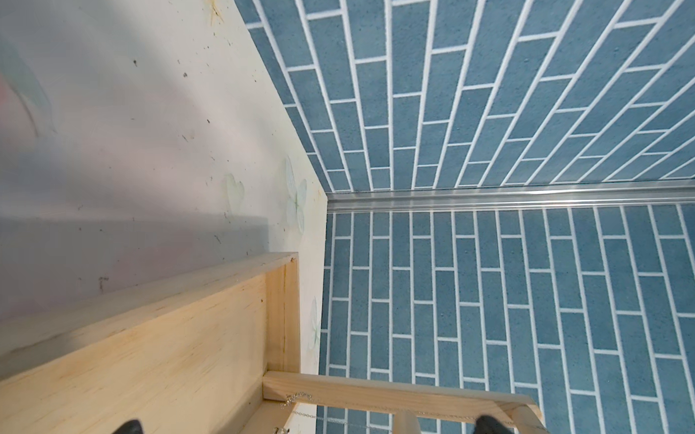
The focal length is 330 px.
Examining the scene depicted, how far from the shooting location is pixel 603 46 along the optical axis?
378 mm

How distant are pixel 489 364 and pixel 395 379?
16.6 centimetres

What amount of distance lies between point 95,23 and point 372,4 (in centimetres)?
24.8

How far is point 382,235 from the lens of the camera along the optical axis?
70.7cm

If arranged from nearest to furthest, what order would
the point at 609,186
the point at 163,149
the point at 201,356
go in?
the point at 163,149
the point at 201,356
the point at 609,186

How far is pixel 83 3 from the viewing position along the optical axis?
0.457 feet

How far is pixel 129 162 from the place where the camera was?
162 millimetres

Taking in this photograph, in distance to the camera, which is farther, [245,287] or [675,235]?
[675,235]

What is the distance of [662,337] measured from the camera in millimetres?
598

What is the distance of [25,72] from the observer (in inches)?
4.48

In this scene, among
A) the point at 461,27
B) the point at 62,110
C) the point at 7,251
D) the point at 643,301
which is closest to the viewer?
the point at 7,251

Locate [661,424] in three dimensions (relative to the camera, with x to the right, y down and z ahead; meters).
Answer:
(0.480, 0.301, 0.562)

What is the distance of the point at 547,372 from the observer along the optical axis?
600 millimetres

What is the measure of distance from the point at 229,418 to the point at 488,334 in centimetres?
51.0

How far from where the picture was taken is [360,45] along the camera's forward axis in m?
0.37

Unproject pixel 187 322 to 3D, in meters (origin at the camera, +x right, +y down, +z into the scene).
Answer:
(-0.105, 0.065, 0.202)

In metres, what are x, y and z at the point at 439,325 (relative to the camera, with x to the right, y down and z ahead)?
(0.167, 0.194, 0.642)

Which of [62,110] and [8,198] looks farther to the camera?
[62,110]

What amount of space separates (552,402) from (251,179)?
60.3cm

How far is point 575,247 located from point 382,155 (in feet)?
1.29

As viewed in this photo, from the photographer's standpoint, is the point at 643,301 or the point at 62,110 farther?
the point at 643,301

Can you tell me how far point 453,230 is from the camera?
0.69 m

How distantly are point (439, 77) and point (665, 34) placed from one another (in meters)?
0.20
